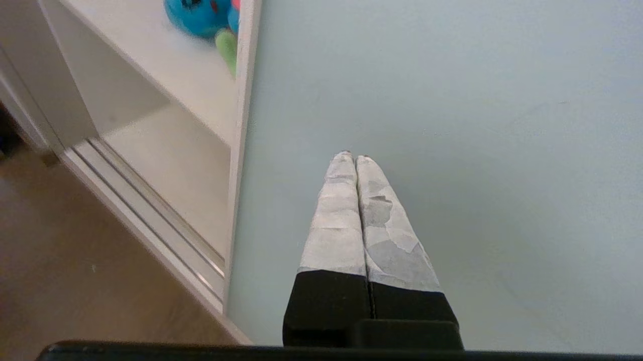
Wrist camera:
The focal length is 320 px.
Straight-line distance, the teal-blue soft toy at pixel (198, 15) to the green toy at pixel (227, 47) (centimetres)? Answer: The distance from the teal-blue soft toy at pixel (198, 15) to the green toy at pixel (227, 47) is 9.5 centimetres.
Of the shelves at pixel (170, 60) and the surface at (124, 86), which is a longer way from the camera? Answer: Out of the shelves at pixel (170, 60) and the surface at (124, 86), the one further from the camera is the surface at (124, 86).
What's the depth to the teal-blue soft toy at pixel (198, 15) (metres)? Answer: Measured from the camera, the teal-blue soft toy at pixel (198, 15) is 0.524 metres away.
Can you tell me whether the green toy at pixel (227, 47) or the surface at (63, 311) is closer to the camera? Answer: Comparing the green toy at pixel (227, 47) and the surface at (63, 311), the smaller distance from the camera belongs to the green toy at pixel (227, 47).
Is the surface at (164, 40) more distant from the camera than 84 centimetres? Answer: no
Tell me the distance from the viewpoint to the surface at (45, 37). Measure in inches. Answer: The surface at (45, 37) lies at roughly 26.5 inches from the camera.
